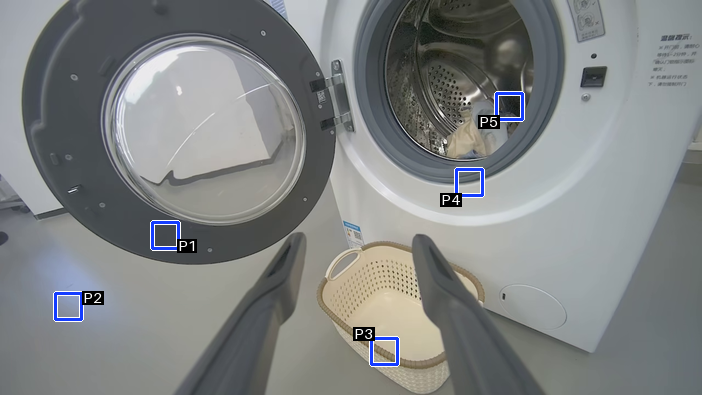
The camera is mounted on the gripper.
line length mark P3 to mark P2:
1027 mm
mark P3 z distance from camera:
374 mm
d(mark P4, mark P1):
486 mm
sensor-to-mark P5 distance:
616 mm
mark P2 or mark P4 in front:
mark P4
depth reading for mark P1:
411 mm
